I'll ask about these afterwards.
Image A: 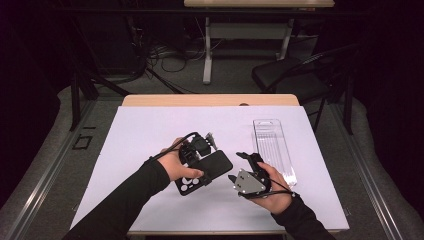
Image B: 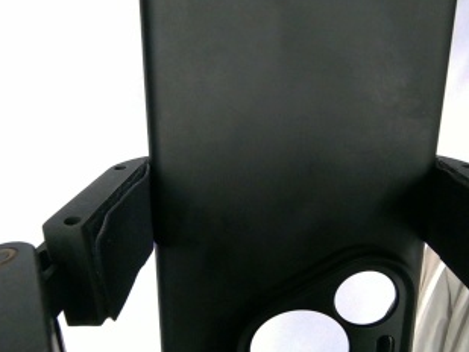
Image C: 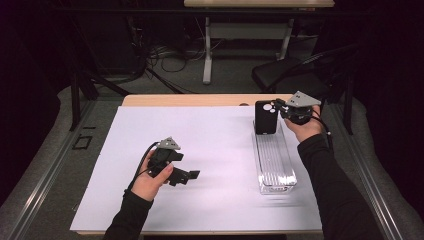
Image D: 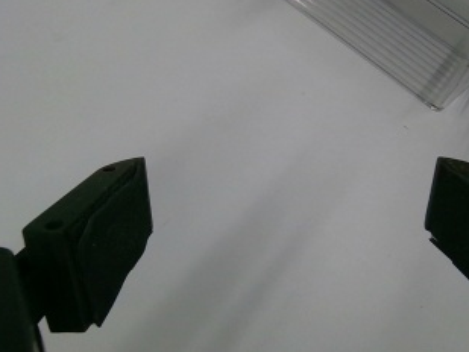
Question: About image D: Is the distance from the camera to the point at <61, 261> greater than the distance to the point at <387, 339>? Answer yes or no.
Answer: No.

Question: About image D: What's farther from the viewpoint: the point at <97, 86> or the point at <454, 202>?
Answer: The point at <97, 86>.

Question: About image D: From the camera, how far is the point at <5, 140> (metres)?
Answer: ~0.210 meters.

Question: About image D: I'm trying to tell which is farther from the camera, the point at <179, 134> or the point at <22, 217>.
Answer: The point at <179, 134>.

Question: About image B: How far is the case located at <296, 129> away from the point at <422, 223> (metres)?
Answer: ~0.042 meters.

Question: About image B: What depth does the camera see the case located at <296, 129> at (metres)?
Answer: ~0.075 meters.

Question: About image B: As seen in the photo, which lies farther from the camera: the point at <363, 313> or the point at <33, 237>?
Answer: The point at <33, 237>.

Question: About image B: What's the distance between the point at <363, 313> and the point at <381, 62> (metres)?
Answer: ~0.064 meters.

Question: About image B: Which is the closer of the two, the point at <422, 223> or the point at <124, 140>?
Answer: The point at <422, 223>.

